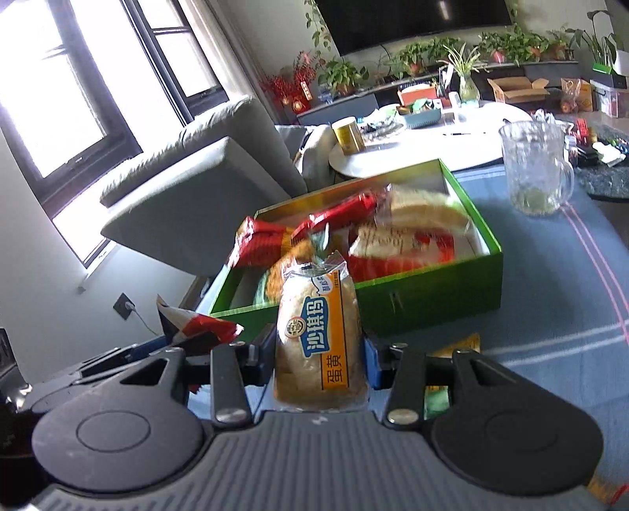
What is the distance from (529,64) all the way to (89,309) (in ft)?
10.282

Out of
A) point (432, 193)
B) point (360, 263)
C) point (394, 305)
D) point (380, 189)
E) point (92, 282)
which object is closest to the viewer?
point (394, 305)

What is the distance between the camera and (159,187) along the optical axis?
1.888 feet

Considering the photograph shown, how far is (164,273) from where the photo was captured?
1.255m

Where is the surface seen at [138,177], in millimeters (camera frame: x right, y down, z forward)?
(-458, -215, 630)

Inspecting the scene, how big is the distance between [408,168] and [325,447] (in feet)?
1.183

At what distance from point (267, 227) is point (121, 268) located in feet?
3.322

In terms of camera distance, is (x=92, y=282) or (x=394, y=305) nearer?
(x=394, y=305)

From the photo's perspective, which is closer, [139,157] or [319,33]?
[139,157]

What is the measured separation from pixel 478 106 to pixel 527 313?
104.7 cm

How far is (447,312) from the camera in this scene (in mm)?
227

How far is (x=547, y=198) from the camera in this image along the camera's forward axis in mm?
251

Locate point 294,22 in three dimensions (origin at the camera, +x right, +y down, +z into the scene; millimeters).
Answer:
(-183, -1941, 1796)

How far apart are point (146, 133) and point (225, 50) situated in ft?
3.384

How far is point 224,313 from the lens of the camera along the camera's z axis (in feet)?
0.863

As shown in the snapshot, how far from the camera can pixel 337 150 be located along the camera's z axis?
1012mm

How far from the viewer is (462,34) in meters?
1.598

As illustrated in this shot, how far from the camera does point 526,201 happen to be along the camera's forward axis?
27.3 centimetres

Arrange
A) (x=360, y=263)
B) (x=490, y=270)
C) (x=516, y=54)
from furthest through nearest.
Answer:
(x=516, y=54), (x=360, y=263), (x=490, y=270)

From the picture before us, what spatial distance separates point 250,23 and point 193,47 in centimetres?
54.6

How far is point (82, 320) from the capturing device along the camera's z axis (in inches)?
31.34

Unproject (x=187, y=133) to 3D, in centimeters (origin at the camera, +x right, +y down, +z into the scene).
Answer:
(-30.3, -29.7, 59.2)

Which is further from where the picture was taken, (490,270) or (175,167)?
(175,167)
